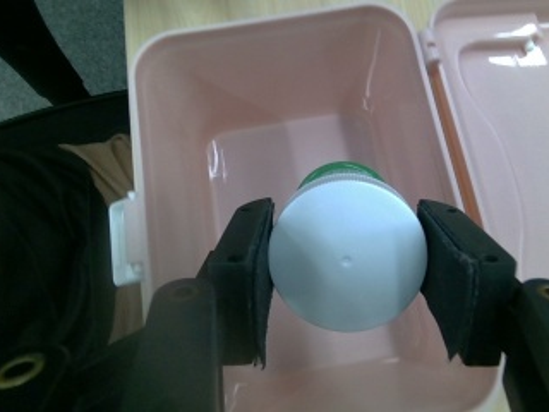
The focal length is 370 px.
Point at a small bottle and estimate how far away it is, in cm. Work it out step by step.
Location: (345, 254)
Edge pixels: (302, 318), (394, 189)
Size in the image = sqrt((394 - 302)^2 + (318 - 189)^2) = 158 px
Real size: about 3.9 cm
Depth = focal length * real size / size in the image = 370 * 3.9 / 158 = 9.1 cm
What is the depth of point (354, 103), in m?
0.31
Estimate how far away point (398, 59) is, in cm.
22.6
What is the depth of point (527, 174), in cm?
29.5
